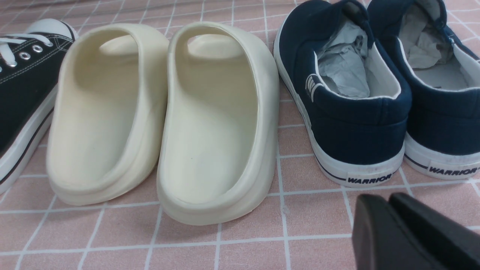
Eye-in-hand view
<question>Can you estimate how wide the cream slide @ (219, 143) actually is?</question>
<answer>Roughly 9.7 centimetres</answer>
